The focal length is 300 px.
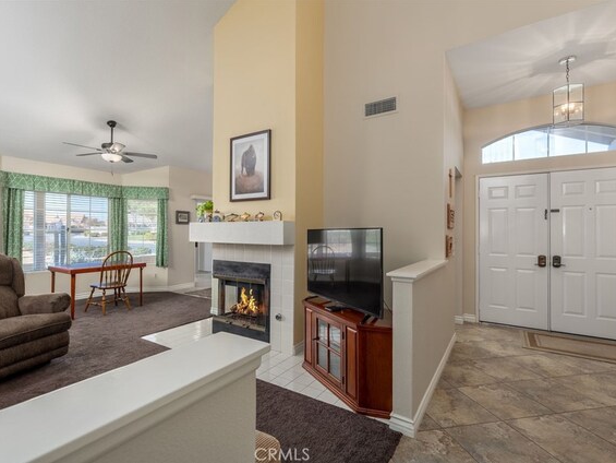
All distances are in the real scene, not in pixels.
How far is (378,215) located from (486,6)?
2.11 meters

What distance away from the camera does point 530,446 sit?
188 cm

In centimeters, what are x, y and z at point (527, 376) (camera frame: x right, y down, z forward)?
(192, 127, 277)

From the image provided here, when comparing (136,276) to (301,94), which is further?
(136,276)

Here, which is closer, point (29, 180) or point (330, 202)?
point (330, 202)

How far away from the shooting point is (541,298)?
3.97 meters

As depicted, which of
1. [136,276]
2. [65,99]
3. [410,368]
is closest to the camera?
[410,368]

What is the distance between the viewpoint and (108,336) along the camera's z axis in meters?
3.53

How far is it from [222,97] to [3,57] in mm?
2330

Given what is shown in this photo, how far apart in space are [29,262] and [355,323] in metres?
5.98

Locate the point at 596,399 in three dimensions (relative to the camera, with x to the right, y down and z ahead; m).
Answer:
(2.17, 1.26, 2.40)

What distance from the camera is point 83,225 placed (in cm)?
585

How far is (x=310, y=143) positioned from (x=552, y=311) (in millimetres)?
3629

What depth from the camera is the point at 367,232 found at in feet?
7.59

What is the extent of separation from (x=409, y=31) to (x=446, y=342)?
124 inches

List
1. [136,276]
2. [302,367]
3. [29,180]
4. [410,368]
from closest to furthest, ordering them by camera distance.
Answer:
1. [410,368]
2. [302,367]
3. [29,180]
4. [136,276]

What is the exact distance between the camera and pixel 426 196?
300 centimetres

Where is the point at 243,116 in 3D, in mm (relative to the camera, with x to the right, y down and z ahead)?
(-755, -1336, 3501)

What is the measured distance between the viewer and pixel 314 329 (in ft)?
8.89

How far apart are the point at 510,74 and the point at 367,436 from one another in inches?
151

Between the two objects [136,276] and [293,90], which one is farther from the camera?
[136,276]

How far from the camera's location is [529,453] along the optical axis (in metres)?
1.82

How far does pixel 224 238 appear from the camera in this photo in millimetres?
3429
